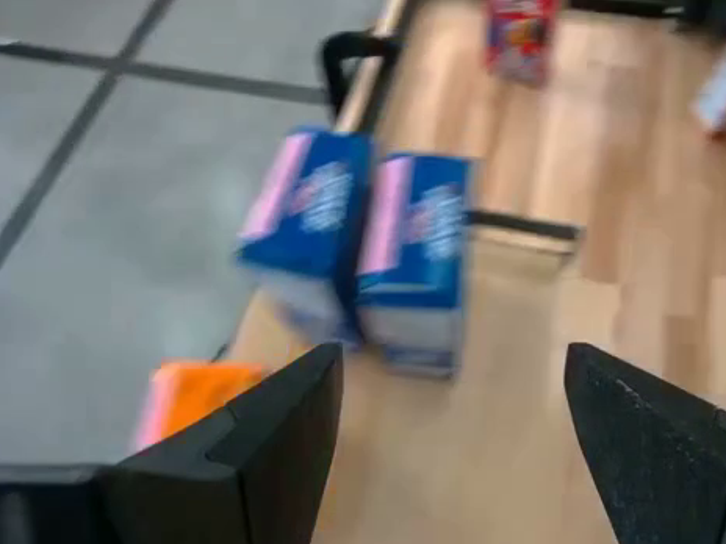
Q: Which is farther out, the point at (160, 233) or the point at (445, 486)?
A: the point at (160, 233)
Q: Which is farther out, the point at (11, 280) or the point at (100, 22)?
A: the point at (100, 22)
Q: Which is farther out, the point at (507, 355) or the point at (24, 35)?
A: the point at (24, 35)
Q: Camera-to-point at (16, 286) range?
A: 5.4 feet
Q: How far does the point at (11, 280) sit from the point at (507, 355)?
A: 5.8 feet
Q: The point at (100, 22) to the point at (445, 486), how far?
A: 8.1 feet
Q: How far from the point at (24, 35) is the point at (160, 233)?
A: 4.0 feet
